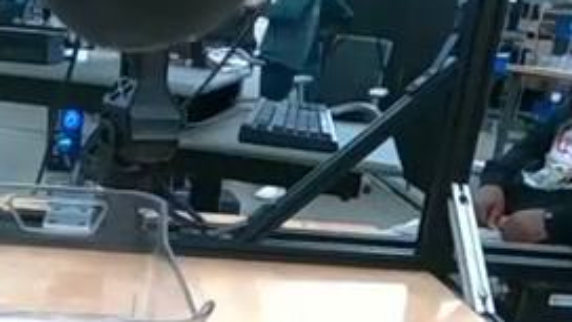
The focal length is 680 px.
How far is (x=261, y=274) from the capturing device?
2.329 ft

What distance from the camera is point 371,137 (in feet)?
2.537

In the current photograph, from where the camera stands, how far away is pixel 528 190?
182.2cm

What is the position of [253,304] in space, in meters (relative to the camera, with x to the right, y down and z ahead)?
(-0.031, 0.133, 0.627)

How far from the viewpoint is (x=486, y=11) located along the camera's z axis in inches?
29.83

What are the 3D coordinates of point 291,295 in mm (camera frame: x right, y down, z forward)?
(4, 131, 661)

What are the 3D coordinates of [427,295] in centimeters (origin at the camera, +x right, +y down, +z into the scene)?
(14.5, 14.1, 72.3)

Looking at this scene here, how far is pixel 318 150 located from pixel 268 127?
101mm

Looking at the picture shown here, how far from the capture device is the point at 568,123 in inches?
76.93

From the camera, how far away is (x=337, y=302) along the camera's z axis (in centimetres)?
66.1

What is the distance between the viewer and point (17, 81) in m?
1.125

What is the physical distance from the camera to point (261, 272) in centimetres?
71.0

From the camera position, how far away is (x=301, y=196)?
2.515ft

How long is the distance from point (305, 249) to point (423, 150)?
0.592 ft
